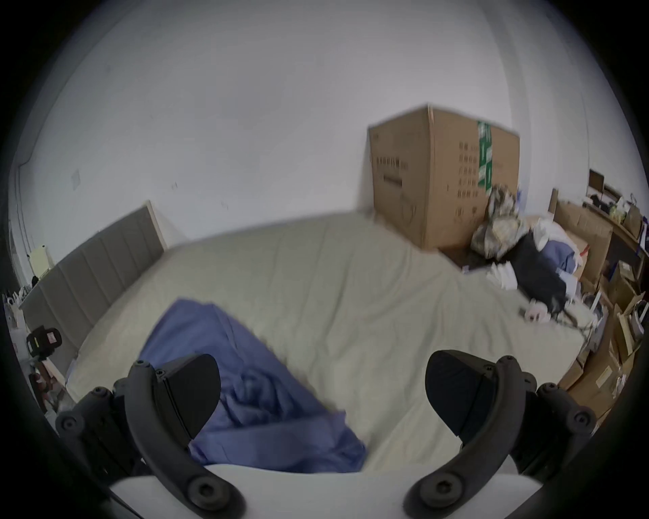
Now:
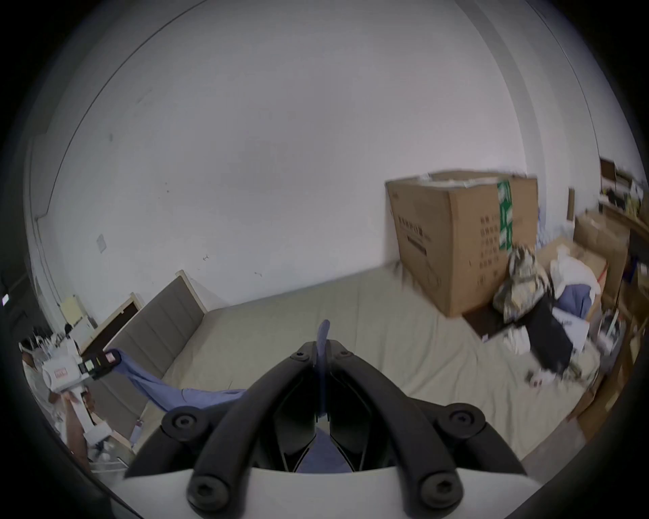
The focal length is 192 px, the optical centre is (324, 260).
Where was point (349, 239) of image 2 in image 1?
[323, 178]
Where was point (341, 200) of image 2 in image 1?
[321, 137]
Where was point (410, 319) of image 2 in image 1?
[380, 248]
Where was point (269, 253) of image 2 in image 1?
[240, 183]
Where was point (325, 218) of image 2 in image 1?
[302, 153]
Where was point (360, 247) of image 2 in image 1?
[334, 188]
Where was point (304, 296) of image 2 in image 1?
[268, 231]
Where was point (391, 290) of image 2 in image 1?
[361, 227]
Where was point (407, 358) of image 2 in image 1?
[376, 278]
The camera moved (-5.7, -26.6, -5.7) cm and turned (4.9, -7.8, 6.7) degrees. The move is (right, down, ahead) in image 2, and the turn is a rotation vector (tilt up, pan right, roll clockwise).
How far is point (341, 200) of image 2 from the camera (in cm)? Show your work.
Same point in image 1: (321, 137)
Lens distortion: too large to triangulate
Depth by eye ≈ 104.7 cm
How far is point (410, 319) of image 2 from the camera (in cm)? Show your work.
Same point in image 1: (380, 248)
Lens distortion: too large to triangulate
Depth by eye ≈ 73.5 cm
